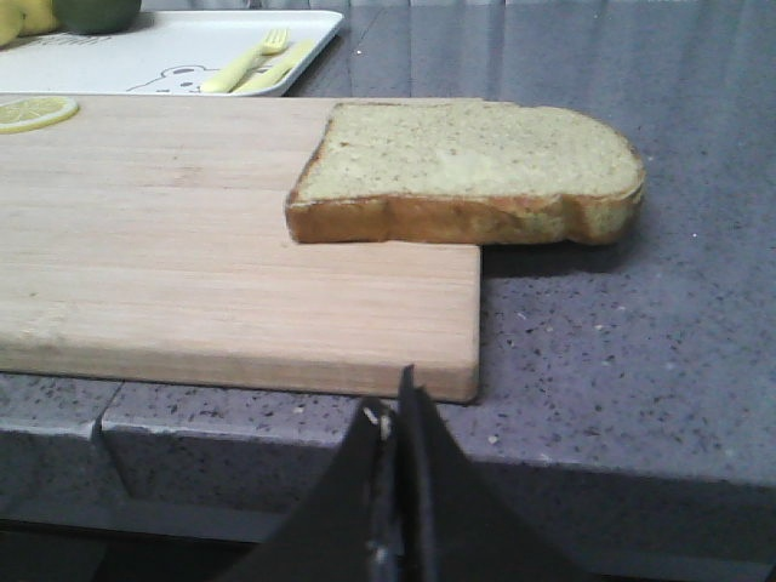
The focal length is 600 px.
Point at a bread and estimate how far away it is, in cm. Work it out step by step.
Position in the image: (467, 170)
Opposite edges: (304, 169), (644, 174)
Size in pixels = √((644 − 304)² + (174 − 169)²) = 340 px
Physical size ≈ 14.0 cm
Depth = focal length × physical size / size in pixels = 600 × 14.0 / 340 = 24.7 cm
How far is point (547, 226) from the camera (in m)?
0.226
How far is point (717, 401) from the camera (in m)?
0.183
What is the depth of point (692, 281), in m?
0.235
